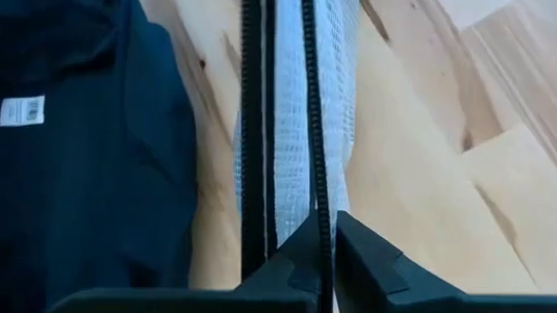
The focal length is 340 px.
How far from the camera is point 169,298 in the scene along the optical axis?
0.034 m

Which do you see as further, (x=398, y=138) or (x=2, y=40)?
(x=2, y=40)

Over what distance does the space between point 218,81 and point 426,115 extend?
172 millimetres

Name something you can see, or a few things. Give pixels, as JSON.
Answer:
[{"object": "zip", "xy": [311, 114]}]

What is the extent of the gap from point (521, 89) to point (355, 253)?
0.639ft

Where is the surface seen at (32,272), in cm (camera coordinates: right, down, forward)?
(-24.9, 11.9, 35.1)

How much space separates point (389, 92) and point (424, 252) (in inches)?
4.35

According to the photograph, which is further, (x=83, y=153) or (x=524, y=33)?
(x=83, y=153)

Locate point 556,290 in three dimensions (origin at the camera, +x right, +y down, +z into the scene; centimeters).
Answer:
(15.8, 7.6, 17.8)

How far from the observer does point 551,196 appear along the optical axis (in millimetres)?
186

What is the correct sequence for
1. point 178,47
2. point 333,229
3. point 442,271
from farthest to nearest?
point 178,47 > point 442,271 > point 333,229

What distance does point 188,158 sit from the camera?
26.8 cm

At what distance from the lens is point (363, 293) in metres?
0.066

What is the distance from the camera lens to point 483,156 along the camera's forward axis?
203 millimetres

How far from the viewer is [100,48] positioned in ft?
1.044

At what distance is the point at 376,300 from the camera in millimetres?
58

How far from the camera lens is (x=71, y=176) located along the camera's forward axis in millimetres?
346

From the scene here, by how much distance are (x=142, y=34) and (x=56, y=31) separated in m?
0.152
